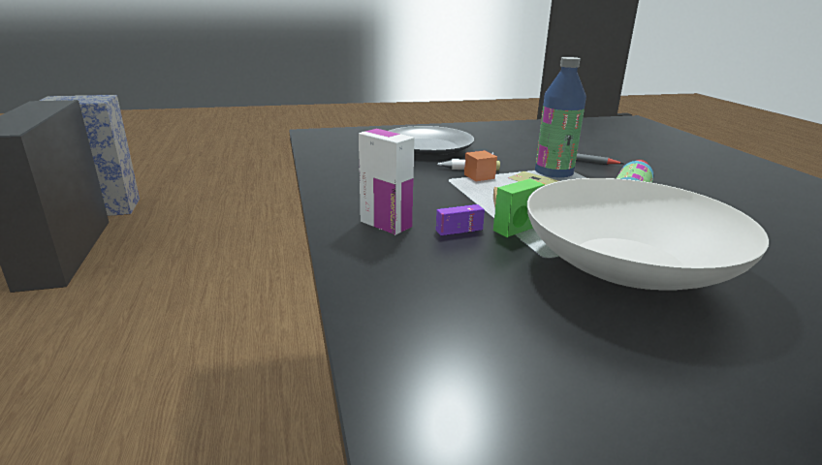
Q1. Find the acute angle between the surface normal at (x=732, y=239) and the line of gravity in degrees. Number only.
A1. 47

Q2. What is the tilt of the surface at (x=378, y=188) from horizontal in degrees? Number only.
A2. 90

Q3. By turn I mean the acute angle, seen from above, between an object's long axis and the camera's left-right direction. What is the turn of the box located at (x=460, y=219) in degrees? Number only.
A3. 20

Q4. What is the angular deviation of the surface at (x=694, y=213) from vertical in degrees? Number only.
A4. 37

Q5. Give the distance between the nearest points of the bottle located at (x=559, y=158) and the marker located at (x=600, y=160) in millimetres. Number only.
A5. 52

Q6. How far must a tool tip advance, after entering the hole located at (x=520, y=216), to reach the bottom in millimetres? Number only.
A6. 14

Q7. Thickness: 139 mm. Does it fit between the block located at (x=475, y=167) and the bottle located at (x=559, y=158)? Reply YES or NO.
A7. NO.

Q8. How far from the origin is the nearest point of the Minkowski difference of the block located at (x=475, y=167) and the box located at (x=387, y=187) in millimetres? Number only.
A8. 215

